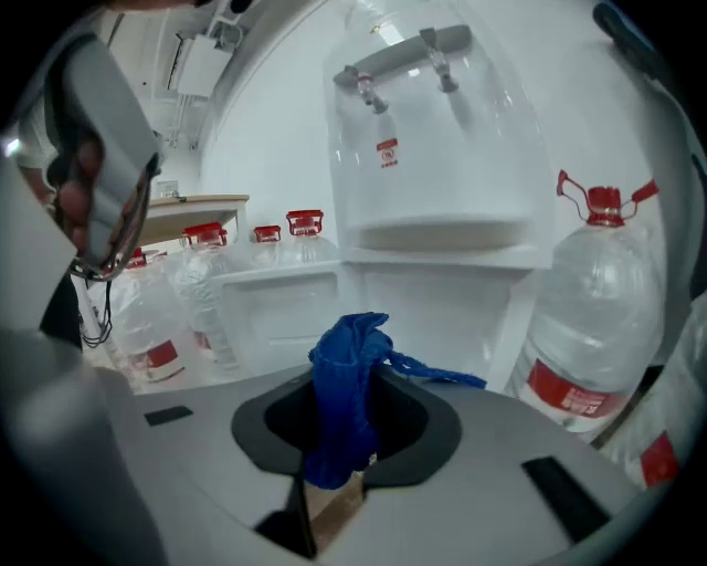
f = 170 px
Question: Work out how much farther point (283,333) lies from the camera than point (436,281) does. [mm] Roughly is fine. Don't use digits.
Answer: One hundred twelve millimetres.

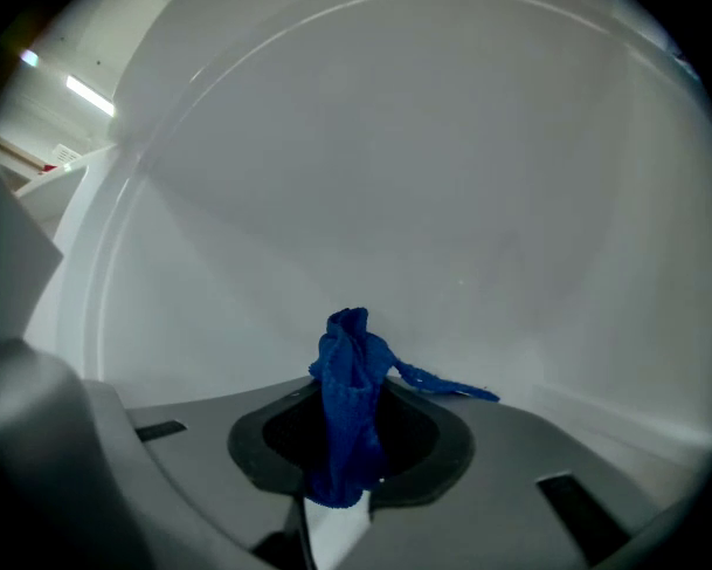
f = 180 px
Question: Work out how much farther the white inner wall at pixel (450,201) lies from the camera than the bunched blue cloth at pixel (350,376) does. [mm] Roughly is fine. Don't use digits.
Answer: Fifty-six millimetres.

